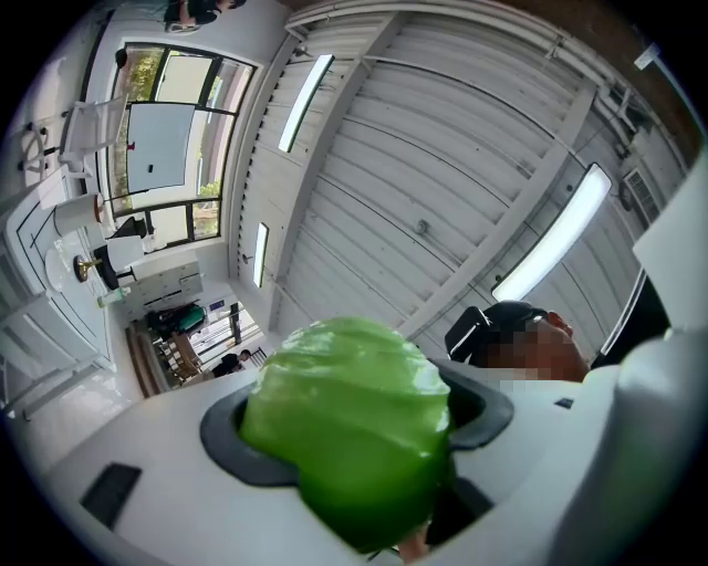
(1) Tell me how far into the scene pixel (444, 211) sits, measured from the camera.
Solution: around 4.1 ft
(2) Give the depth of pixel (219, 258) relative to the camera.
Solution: around 8.9 ft
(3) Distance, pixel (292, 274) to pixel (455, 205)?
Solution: around 7.5 ft
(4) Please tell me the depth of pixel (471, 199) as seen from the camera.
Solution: around 3.6 ft
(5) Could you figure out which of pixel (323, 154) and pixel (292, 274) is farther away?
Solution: pixel (292, 274)
